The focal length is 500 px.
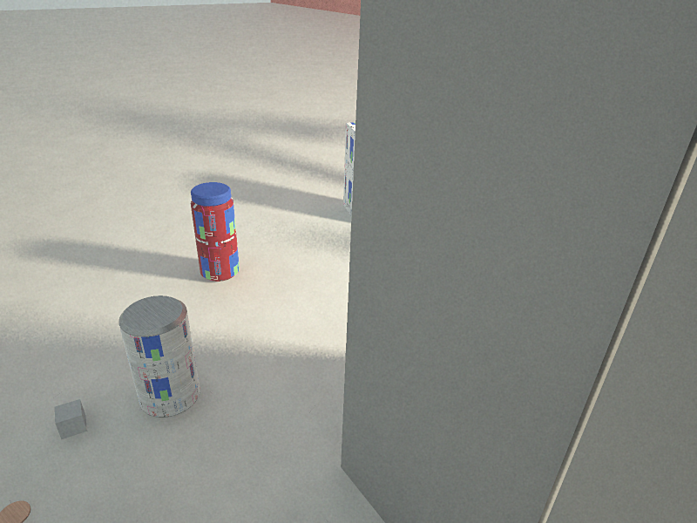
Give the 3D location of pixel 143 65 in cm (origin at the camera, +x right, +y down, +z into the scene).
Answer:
(-88.9, -84.7, 217.3)

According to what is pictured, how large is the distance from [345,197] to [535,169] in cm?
79.7

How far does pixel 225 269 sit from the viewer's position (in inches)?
30.21

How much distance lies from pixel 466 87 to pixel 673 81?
3.65 inches

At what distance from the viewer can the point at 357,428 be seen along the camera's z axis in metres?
0.449

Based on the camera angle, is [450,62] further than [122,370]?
No

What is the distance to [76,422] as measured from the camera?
0.520m

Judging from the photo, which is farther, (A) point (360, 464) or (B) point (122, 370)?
(B) point (122, 370)

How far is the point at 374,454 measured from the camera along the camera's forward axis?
17.19 inches

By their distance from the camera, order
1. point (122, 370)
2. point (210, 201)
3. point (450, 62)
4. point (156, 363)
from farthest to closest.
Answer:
point (210, 201)
point (122, 370)
point (156, 363)
point (450, 62)

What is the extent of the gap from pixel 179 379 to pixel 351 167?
547mm

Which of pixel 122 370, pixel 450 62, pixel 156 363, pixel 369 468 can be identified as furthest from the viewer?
pixel 122 370

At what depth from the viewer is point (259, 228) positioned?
93.4 centimetres

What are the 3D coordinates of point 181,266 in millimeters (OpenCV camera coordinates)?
(-271, 8, 814)

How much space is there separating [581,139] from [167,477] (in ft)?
1.546

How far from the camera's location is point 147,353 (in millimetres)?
498

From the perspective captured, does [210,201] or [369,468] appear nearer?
[369,468]

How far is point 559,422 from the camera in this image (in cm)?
25.6

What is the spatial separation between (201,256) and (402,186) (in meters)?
0.521

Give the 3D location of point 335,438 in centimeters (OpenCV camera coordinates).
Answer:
(-1.3, 18.8, 53.6)

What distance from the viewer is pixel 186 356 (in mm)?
527

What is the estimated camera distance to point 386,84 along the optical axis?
0.953 ft

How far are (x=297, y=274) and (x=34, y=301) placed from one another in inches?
15.00
